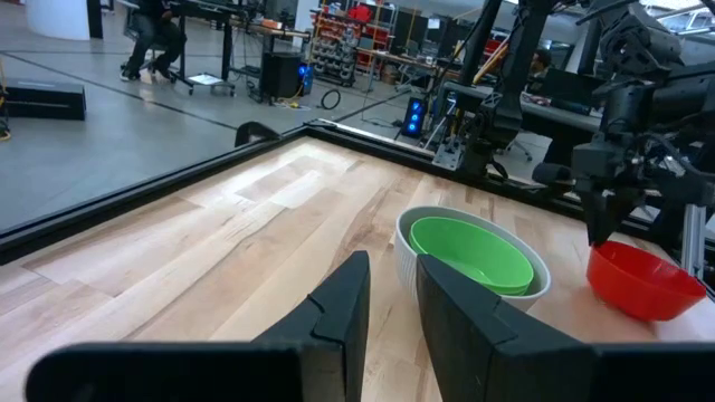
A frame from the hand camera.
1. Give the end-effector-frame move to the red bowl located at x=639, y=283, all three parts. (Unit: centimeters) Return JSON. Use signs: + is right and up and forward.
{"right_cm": 30, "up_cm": -16, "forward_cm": 25}
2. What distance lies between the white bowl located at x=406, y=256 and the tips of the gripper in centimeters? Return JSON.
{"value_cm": 24}
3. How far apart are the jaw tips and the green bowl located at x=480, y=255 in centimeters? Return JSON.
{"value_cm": 33}
